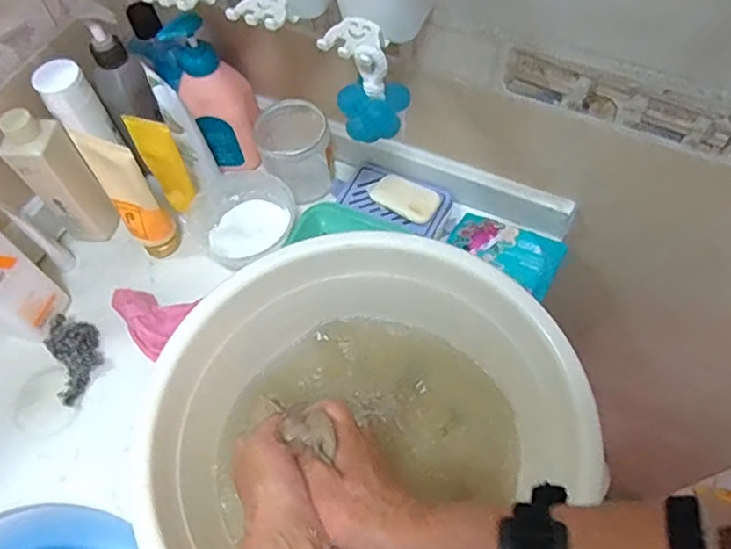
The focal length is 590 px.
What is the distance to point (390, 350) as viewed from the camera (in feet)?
1.907

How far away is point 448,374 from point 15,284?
16.90 inches

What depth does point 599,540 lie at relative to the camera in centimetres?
31.2

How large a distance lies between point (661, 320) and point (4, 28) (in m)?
0.782

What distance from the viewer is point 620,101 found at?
1.637ft

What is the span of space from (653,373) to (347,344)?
51.9 cm

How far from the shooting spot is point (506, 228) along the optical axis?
2.117 ft

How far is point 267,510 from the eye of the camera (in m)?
0.353

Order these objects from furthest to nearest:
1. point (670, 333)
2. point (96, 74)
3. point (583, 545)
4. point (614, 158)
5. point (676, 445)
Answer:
point (676, 445) > point (670, 333) > point (96, 74) > point (614, 158) > point (583, 545)

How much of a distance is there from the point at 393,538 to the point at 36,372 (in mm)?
448

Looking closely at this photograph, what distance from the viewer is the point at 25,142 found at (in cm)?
56.4

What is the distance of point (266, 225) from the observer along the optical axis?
67.7cm

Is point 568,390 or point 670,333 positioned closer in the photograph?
point 568,390

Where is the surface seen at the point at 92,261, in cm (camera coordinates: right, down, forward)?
(-31.8, -1.5, 68.9)

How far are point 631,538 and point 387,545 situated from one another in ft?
0.433

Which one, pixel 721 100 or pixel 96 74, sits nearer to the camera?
pixel 721 100

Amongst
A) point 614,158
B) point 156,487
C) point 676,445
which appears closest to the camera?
point 156,487

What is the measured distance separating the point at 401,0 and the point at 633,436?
0.928 metres

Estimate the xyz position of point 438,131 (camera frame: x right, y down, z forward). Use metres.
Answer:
(0.078, -0.152, 0.626)

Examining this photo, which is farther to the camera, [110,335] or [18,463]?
[110,335]

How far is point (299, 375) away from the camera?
57.6 centimetres

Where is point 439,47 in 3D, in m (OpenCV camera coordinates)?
(0.068, -0.208, 0.541)

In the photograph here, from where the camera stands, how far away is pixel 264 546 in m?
0.339
